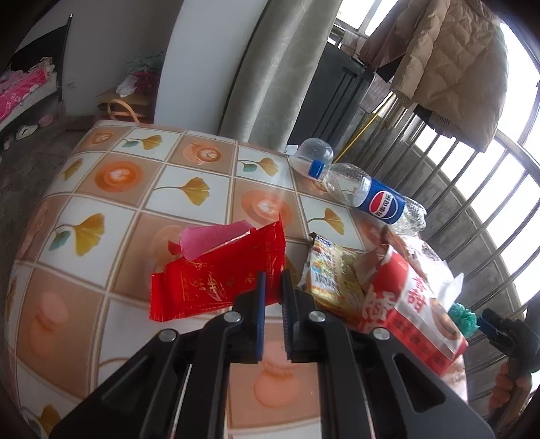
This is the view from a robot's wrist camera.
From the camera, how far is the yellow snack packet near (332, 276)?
about 0.193 m
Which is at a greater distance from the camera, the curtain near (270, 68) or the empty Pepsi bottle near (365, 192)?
the curtain
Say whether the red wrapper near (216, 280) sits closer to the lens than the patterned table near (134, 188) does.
yes
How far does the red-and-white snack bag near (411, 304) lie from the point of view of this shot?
about 0.143 m
